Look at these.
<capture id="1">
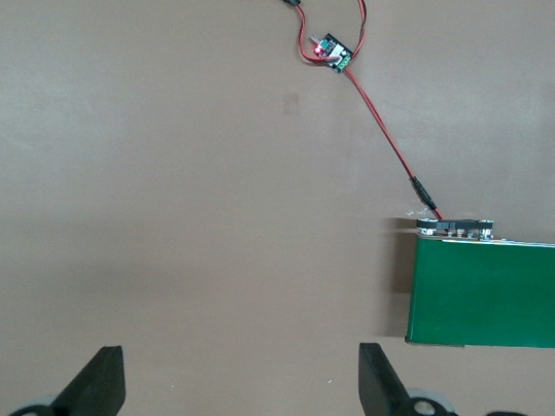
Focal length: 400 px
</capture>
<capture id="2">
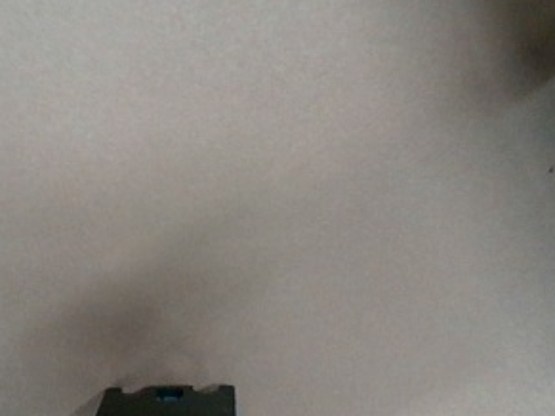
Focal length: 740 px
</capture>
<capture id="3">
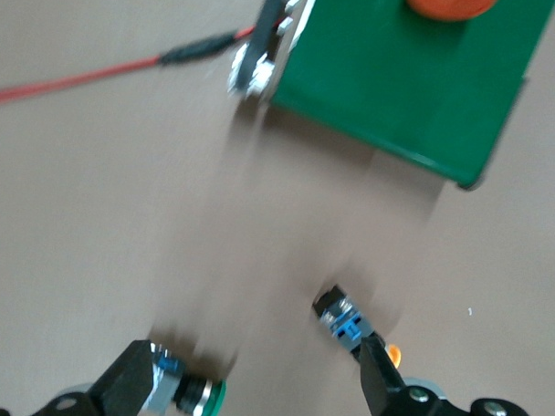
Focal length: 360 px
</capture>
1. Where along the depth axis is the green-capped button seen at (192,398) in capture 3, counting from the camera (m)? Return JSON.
{"result_m": 0.273}
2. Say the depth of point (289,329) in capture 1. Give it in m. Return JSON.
{"result_m": 0.626}
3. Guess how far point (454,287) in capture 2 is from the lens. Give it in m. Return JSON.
{"result_m": 0.178}
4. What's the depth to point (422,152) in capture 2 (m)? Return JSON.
{"result_m": 0.167}
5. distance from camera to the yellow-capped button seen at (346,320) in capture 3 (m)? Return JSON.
{"result_m": 0.273}
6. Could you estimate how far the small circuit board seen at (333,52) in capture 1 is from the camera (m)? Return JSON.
{"result_m": 0.570}
